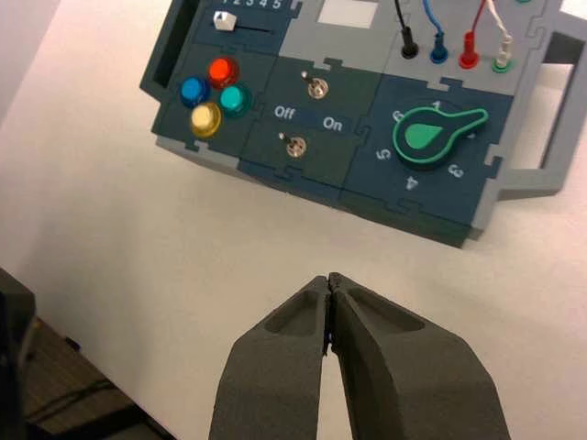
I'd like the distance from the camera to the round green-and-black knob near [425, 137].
282 mm

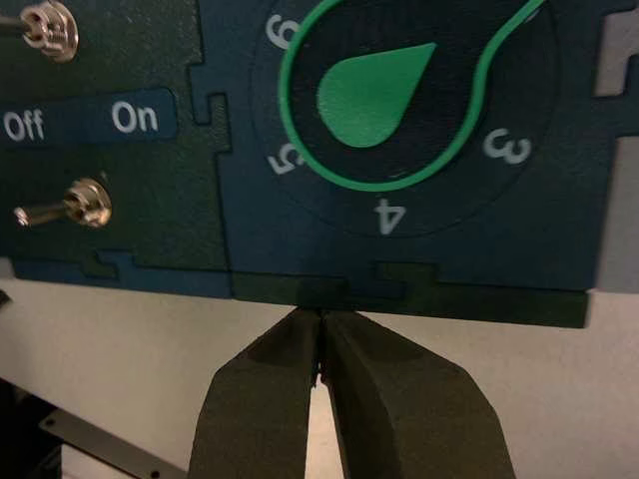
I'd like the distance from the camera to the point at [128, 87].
120 mm

